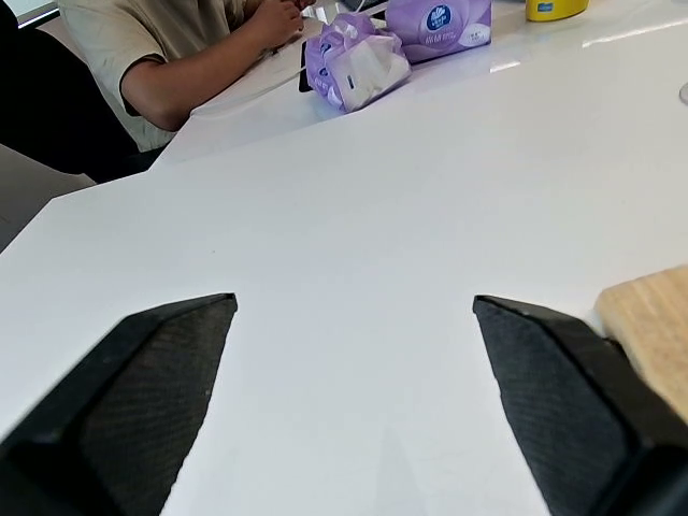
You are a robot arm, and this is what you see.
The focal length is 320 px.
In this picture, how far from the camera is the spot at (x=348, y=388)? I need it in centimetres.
About 16.7 centimetres
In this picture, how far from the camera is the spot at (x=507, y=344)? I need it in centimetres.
About 7.8 centimetres
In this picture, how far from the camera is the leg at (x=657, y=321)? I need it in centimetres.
About 12.8 centimetres
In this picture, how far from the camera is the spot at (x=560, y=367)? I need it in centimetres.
About 6.0 centimetres
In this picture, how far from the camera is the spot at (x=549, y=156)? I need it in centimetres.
About 23.4 centimetres
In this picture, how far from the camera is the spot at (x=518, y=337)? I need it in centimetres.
About 7.3 centimetres
